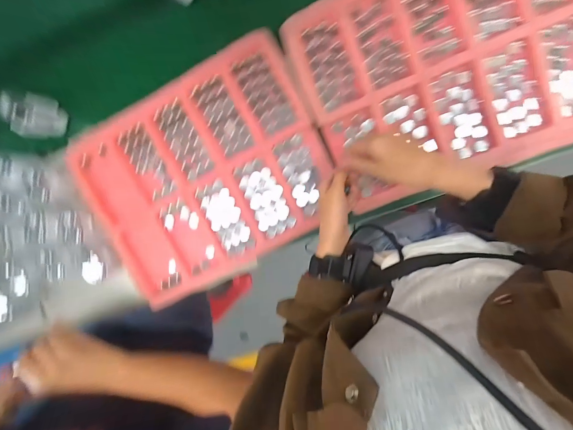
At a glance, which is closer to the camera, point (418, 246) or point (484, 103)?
point (418, 246)

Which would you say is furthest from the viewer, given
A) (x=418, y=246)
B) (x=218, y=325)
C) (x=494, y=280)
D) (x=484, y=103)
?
(x=218, y=325)

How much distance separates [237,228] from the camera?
537 millimetres

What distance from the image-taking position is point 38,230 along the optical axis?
54.7 centimetres

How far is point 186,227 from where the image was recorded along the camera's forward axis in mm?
549

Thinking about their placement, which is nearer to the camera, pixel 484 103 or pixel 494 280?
pixel 494 280

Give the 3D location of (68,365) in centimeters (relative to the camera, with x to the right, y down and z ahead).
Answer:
(-36.0, 24.8, 47.9)

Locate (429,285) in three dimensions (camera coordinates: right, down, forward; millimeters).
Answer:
(149, 73, 304)

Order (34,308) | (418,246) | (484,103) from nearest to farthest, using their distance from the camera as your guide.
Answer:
(418,246), (484,103), (34,308)

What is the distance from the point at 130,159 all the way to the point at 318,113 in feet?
1.143

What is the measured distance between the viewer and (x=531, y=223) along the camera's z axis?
28.1 centimetres

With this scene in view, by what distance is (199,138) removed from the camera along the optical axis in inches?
20.78

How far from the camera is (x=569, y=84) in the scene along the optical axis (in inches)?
17.83

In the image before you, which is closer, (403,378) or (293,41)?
(403,378)

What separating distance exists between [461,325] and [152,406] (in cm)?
62.9

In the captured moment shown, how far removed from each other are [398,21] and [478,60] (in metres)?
0.138

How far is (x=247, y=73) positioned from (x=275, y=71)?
4.8 centimetres

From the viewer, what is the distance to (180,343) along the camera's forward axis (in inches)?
29.00

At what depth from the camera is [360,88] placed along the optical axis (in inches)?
18.93

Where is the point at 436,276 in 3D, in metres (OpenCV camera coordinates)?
(0.158, 0.065, 0.309)

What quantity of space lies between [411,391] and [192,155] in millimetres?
485

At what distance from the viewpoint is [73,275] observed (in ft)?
1.874

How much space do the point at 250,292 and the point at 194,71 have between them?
0.995 m
